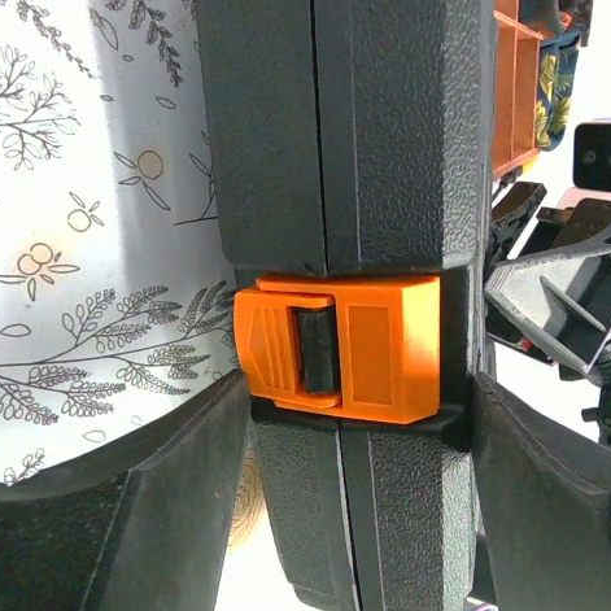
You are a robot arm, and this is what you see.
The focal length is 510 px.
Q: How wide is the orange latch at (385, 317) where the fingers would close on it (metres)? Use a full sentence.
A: The span of the orange latch at (385, 317) from edge to edge is 0.038 m.
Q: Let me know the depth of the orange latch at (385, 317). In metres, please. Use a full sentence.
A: Along the camera's viewing axis, the orange latch at (385, 317) is 0.122 m out.
